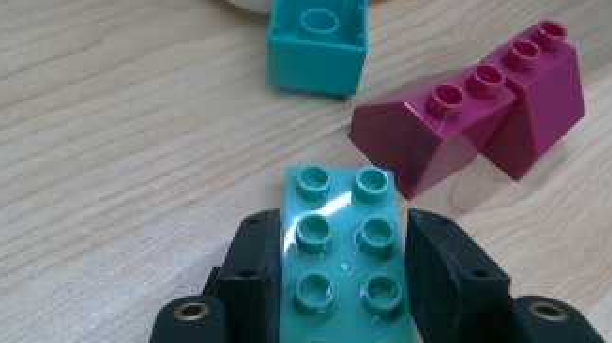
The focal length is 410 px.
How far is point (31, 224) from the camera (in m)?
0.113
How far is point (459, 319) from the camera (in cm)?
7.0
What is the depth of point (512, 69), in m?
0.121
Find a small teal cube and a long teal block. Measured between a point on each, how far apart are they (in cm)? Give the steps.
Small teal cube: at (315, 42), depth ≈ 12.8 cm
Long teal block: at (343, 279), depth ≈ 9.0 cm
Gap in the image plane ≈ 6.9 cm
Depth gap = 12.8 - 9.0 = 3.8 cm
Distance = √(gap in the image plane² + depth gap²) = √(6.9² + 3.8²) = 7.9 cm
